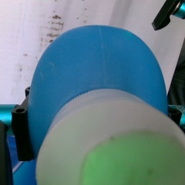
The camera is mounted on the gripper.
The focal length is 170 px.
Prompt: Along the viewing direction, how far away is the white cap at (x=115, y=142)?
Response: ~5.7 cm

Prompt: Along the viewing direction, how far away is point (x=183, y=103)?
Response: ~45.4 cm

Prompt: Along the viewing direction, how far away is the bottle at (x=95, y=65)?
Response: ~9.0 cm

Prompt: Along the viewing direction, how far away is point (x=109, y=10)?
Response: ~31.3 cm

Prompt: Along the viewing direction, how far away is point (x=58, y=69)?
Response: ~9.1 cm

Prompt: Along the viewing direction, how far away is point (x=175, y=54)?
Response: ~32.9 cm

